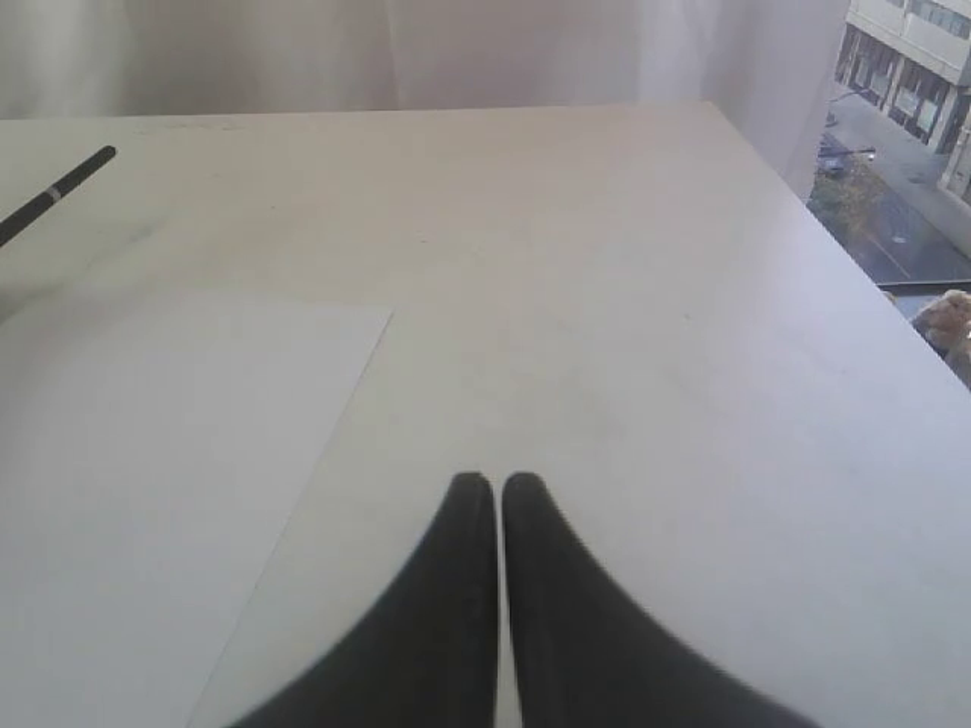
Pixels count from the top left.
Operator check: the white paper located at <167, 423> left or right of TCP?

left

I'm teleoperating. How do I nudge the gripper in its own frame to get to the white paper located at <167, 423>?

left 148 mm, down 91 mm, forward 219 mm

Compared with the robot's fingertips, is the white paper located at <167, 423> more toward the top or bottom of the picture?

top

